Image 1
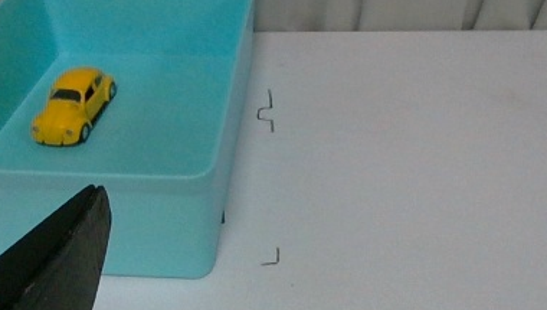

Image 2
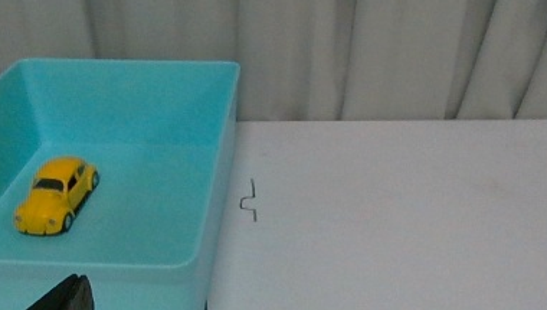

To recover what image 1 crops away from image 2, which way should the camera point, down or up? up
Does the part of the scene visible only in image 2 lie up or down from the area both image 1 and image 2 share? up
